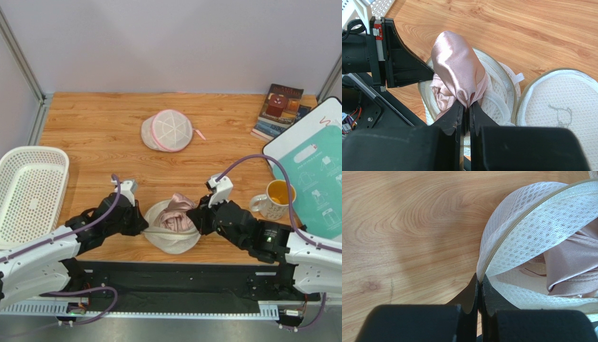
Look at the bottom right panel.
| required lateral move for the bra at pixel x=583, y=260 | Right |
